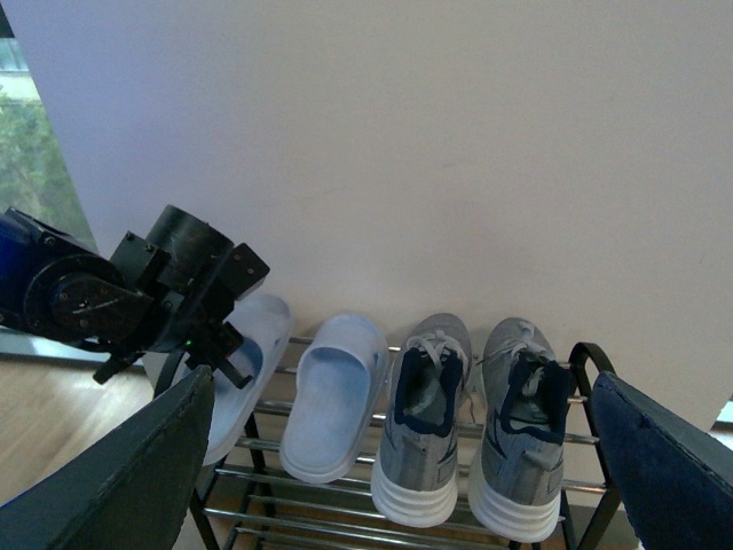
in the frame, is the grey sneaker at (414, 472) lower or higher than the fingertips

lower

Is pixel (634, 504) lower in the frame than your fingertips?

yes

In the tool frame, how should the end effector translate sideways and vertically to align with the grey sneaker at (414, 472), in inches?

right by 1.3 in / down by 10.7 in

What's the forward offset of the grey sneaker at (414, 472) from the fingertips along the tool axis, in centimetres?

about 18.3 cm

